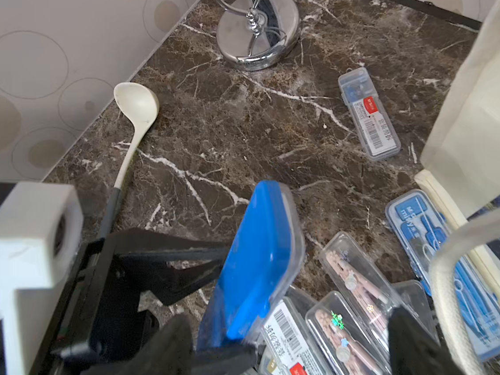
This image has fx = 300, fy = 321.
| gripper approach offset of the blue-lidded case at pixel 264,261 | 3 centimeters |
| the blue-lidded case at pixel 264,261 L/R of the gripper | Left |
